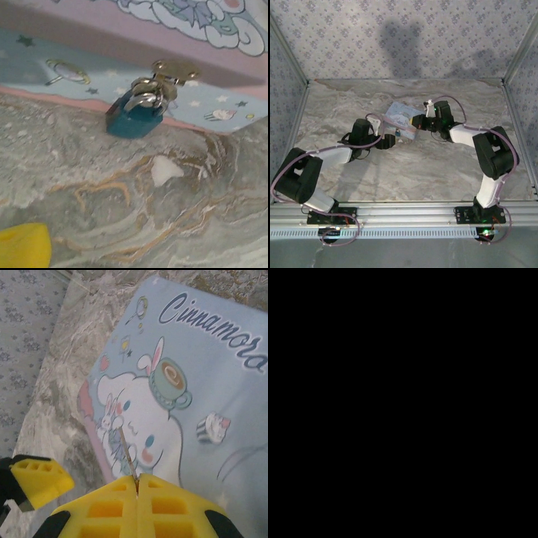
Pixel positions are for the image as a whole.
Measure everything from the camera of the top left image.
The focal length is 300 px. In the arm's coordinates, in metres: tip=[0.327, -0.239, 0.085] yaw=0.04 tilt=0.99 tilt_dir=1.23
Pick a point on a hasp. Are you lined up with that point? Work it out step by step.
Hasp: pixel (174, 68)
Spot straight below the gripper: (97, 246)
Error right in the image ≈ 0.006 m
Error up in the image ≈ 0.069 m
Image right, in the arm's axes = (cos(yaw), sin(yaw)) = (cos(0.04), sin(0.04)) = (0.999, 0.040)
Image up, in the arm's axes = (-sin(yaw), cos(yaw)) = (-0.040, 0.999)
Move = error right * image right + error up * image up = 0.006 * (0.999, 0.040) + 0.069 * (-0.040, 0.999) = (0.003, 0.069) m
Goal = tip + move = (0.327, -0.239) + (0.003, 0.069) = (0.330, -0.170) m
Length of the move = sqrt(0.003^2 + 0.069^2) = 0.069 m
Lined up (within 0.02 m)? 0.069 >= 0.02, so no
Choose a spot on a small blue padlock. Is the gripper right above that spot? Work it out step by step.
Small blue padlock: pixel (134, 116)
Spot straight below the gripper: (97, 246)
Error right in the image ≈ 0.004 m
Error up in the image ≈ 0.062 m
Image right, in the arm's axes = (cos(yaw), sin(yaw)) = (cos(0.04), sin(0.04)) = (0.999, 0.040)
Image up, in the arm's axes = (-sin(yaw), cos(yaw)) = (-0.040, 0.999)
Move = error right * image right + error up * image up = 0.004 * (0.999, 0.040) + 0.062 * (-0.040, 0.999) = (0.002, 0.062) m
Goal = tip + move = (0.327, -0.239) + (0.002, 0.062) = (0.329, -0.177) m
Length of the move = sqrt(0.002^2 + 0.062^2) = 0.062 m
Lined up (within 0.02 m)? 0.062 >= 0.02, so no
